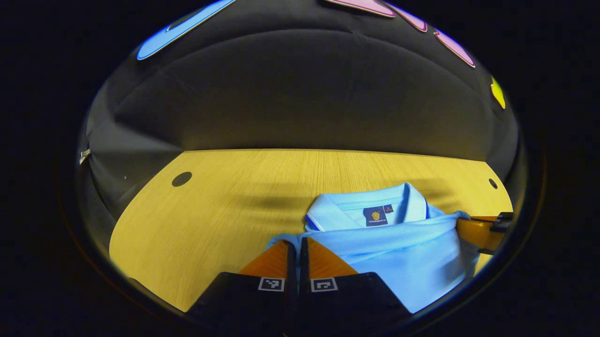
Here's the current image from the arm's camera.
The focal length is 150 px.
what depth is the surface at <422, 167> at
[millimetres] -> Around 243 mm.
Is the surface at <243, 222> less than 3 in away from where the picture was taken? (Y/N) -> N.
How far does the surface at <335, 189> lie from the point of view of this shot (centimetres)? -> I'd say 21.7 cm.
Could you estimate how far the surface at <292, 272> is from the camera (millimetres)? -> Depth: 75 mm.
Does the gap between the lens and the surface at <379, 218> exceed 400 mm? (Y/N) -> N.
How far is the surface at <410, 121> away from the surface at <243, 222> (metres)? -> I'd say 0.336 m.
